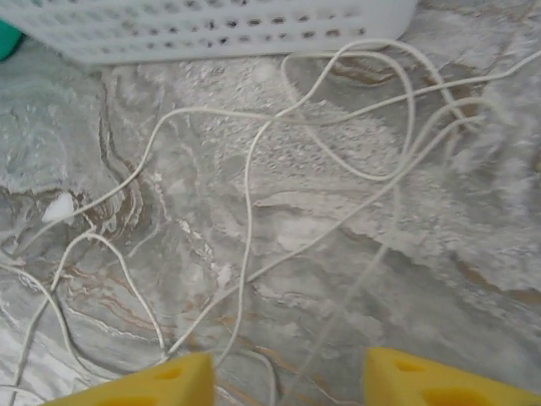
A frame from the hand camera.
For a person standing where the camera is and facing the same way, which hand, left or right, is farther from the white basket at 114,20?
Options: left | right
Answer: right
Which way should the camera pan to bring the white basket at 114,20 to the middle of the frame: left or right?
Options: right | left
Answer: left
